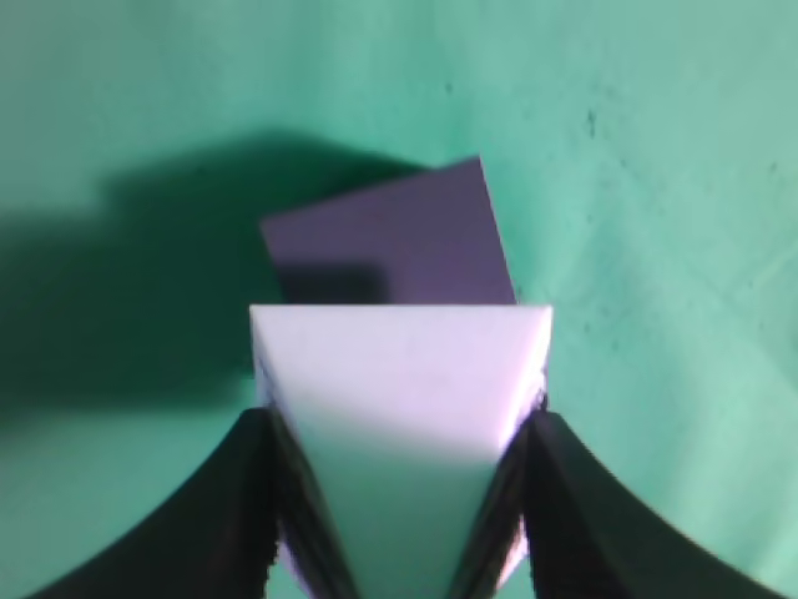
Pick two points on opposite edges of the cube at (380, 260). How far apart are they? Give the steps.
True span ≈ 5.6 cm
Edges: (280, 286), (496, 230)
Span in the image = √((496 - 280)² + (286 - 230)²) = 223 px
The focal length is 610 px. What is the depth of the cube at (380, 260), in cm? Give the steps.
Depth = focal length · true span / span in the image = 610 · 5.6 / 223 = 15.3 cm
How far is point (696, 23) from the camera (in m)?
0.21
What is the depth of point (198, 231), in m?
0.21
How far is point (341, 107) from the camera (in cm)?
20.3
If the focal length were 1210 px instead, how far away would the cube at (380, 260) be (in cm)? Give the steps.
Depth = focal length · true span / span in the image = 1210 · 5.6 / 223 = 30.4 cm
